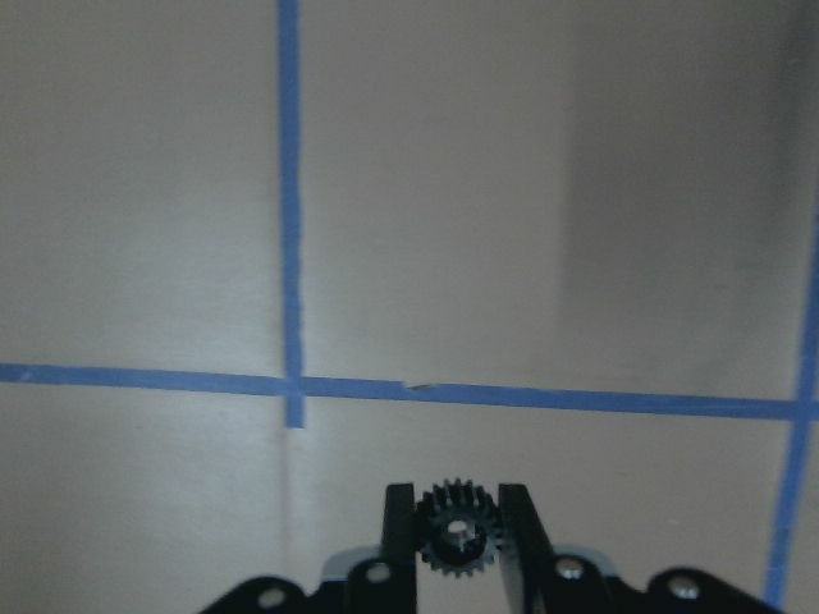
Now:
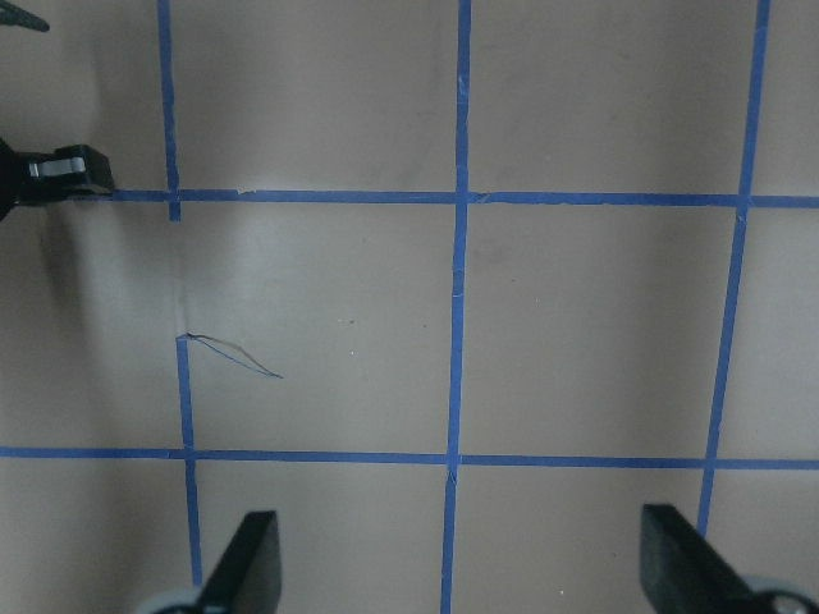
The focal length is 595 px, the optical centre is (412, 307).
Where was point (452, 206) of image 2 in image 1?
[782, 424]
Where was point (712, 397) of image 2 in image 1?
out of view
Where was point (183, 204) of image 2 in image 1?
[310, 403]
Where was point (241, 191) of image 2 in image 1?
[411, 386]
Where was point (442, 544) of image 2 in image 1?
out of view
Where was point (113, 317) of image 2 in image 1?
[183, 574]
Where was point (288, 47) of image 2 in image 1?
[515, 146]
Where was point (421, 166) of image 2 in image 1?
[736, 355]
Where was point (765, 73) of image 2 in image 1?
out of view
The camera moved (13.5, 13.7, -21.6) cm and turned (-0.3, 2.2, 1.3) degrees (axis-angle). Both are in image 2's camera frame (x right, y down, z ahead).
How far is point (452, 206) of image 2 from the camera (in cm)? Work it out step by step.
Same point in image 1: (782, 424)
Lens distortion: small
Without the rotation = (782, 424) rotated by (0.3, -2.2, -1.3) degrees = (753, 410)
Shift in x = 753 - 452 = 301 px
Pixels from centre = 753 - 412 = 341 px
Depth = (focal length * move right - pixels from centre * move ahead) / shift = (595 * 13.5 - 341 * (-21.6)) / 301 = (8032.5 - (-7365.6)) / 301 = 15398.1 / 301 = 51.2 cm
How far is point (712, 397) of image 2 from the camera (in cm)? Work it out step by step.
Same point in image 1: out of view, so can't triangulate
Estimated depth ~ 53.9 cm
